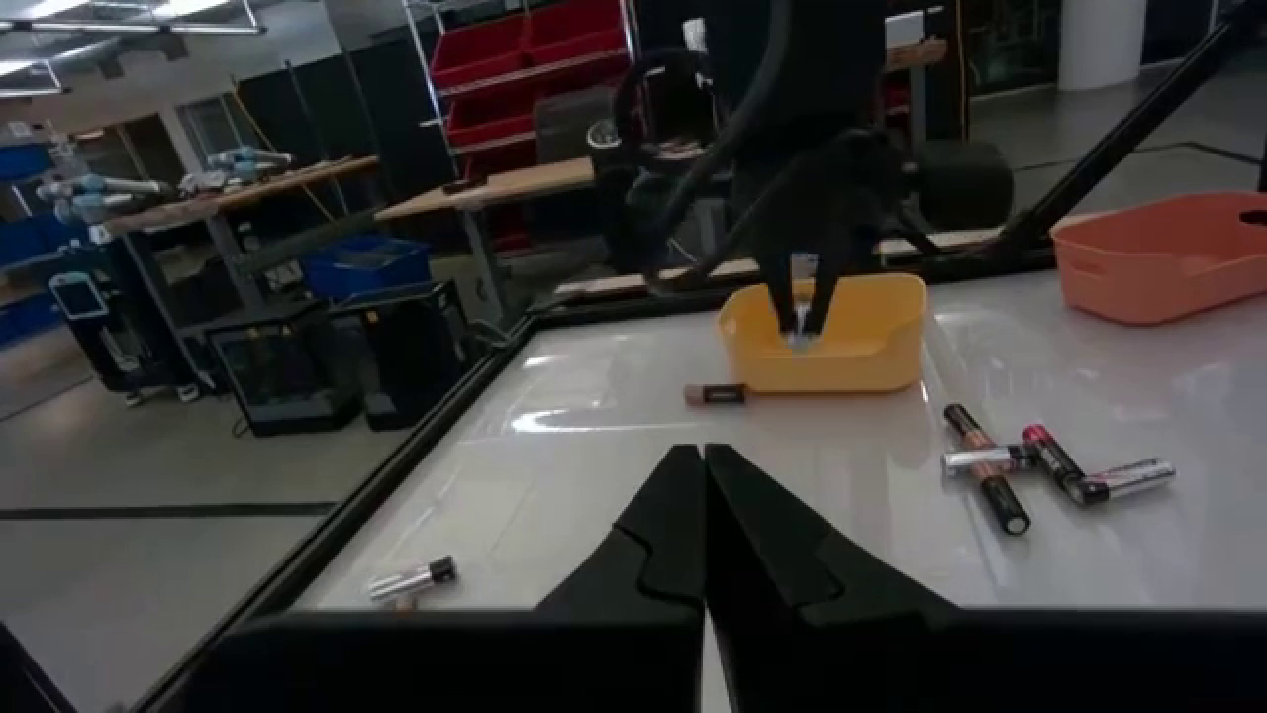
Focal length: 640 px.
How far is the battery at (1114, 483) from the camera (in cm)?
32.9
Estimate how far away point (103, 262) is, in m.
3.218
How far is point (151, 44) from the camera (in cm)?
432.1
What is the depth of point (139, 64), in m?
4.371
